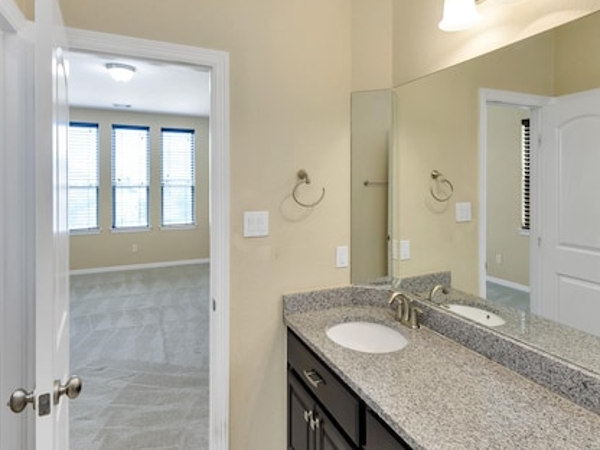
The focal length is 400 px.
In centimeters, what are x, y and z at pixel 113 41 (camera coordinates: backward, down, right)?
(-168, -76, -76)

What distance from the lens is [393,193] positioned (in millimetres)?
2095

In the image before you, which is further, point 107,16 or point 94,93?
point 94,93

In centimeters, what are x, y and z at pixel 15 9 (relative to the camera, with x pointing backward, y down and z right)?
(-141, -73, -95)

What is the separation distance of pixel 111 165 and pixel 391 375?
6642 mm

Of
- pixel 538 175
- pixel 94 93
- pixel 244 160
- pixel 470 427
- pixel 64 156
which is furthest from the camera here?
pixel 94 93

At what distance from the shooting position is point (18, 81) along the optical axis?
1466mm

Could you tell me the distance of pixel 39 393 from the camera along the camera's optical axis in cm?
112

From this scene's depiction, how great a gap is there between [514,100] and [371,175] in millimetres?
884

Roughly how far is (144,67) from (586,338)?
451cm

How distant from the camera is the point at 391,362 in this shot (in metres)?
1.41

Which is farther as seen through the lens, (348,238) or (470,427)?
(348,238)

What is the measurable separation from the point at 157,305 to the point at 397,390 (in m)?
4.41

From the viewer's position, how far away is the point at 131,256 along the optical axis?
281 inches

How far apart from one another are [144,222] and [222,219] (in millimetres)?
5838

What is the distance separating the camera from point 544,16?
1.23m

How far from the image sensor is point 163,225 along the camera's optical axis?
7357mm

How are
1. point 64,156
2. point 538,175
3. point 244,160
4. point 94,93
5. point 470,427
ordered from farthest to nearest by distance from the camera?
point 94,93 → point 244,160 → point 64,156 → point 538,175 → point 470,427

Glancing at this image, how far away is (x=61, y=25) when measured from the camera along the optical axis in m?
1.40

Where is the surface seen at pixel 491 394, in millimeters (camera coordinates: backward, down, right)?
(-1162, 512, 581)

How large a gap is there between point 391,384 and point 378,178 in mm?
1169

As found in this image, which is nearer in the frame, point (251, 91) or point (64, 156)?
point (64, 156)

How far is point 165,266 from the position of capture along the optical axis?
24.2ft
